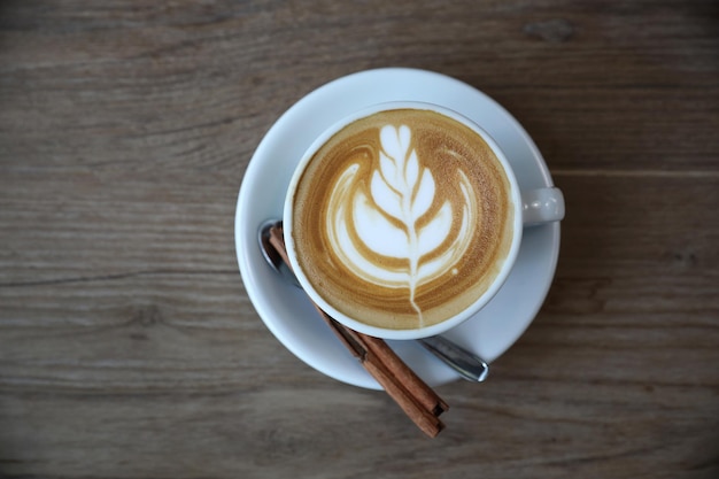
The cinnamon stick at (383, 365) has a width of 14 mm.
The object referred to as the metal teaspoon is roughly 127 mm long.
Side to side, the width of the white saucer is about 155 mm.
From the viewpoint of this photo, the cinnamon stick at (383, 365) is 455 mm away.
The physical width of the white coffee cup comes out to 103 mm.
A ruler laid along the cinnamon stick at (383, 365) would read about 122 mm.
